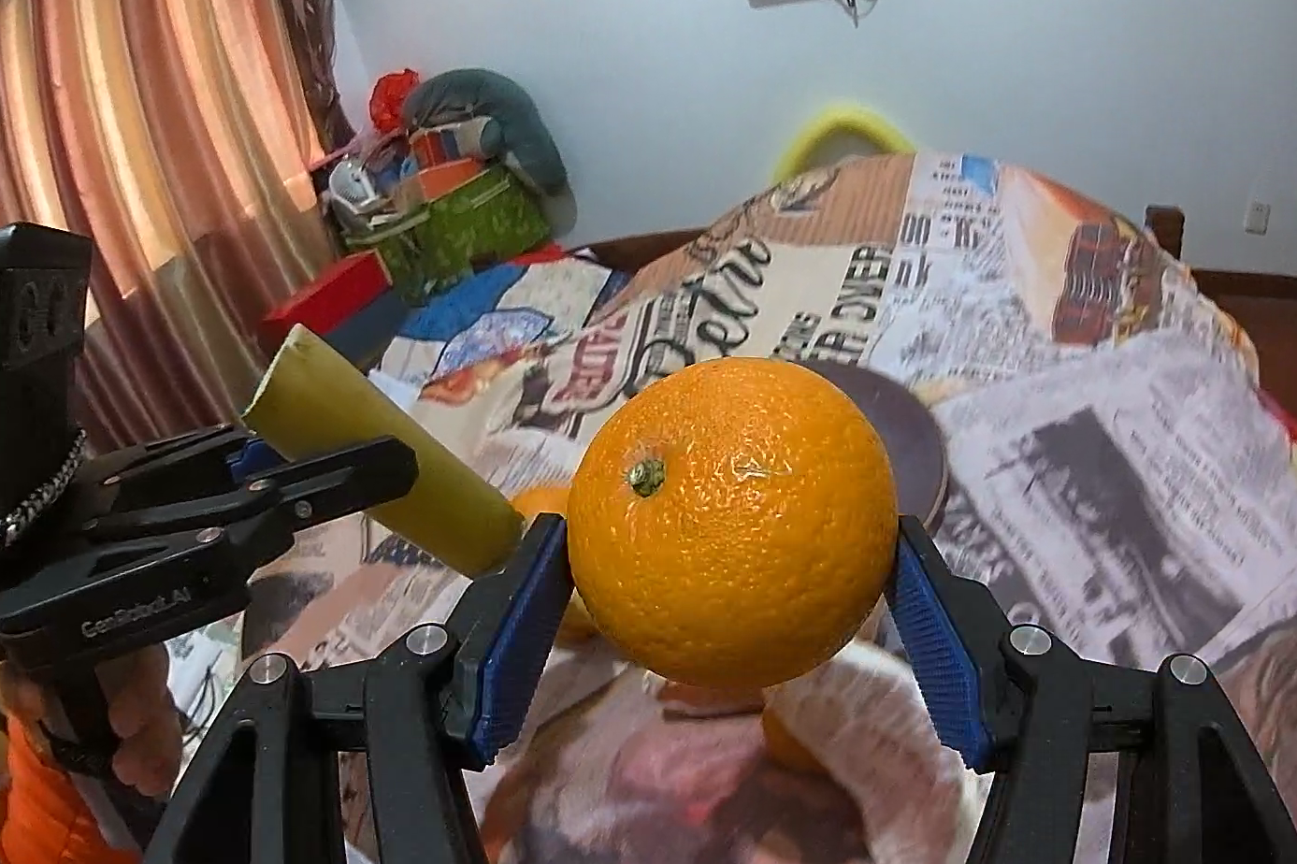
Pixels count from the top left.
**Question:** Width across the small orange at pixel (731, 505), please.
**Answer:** Approximately 59 millimeters

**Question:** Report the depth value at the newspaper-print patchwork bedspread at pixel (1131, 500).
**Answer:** Approximately 264 millimeters

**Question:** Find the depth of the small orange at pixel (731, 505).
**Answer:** Approximately 86 millimeters

